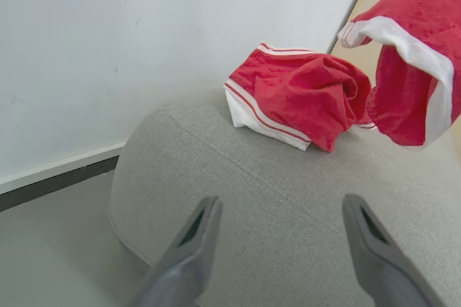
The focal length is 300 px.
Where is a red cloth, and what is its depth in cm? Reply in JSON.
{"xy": [298, 85], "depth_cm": 37.8}
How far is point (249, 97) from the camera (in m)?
0.403
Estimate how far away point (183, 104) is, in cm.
42.0
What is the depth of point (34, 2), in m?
0.394
